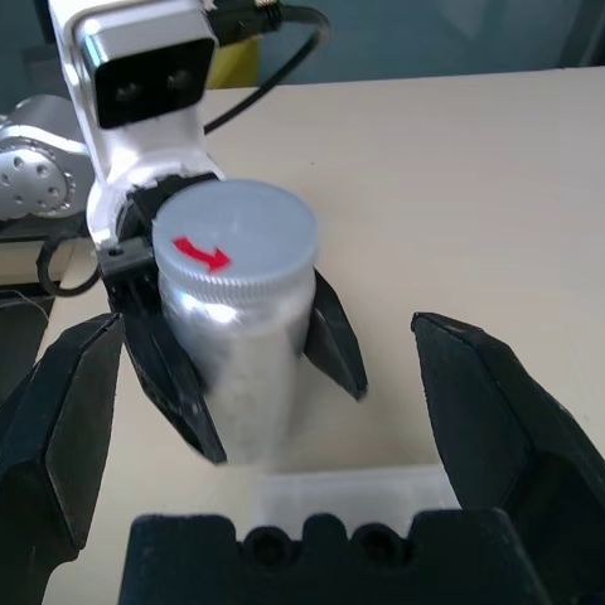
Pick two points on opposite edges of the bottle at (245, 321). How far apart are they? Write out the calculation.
True size ≈ 4.8 cm
Edge pixels: (167, 321), (309, 321)
Apparent size = 309 − 167 = 142 px
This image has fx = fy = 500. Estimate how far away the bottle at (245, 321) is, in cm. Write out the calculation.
Depth = focal length × true size / apparent size = 500 × 4.8 / 142 = 16.9 cm
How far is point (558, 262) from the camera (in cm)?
39.3
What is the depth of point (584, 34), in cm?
127.1
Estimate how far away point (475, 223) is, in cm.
43.9
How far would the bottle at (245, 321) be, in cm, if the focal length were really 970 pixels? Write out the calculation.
Depth = focal length × true size / apparent size = 970 × 4.8 / 142 = 32.8 cm
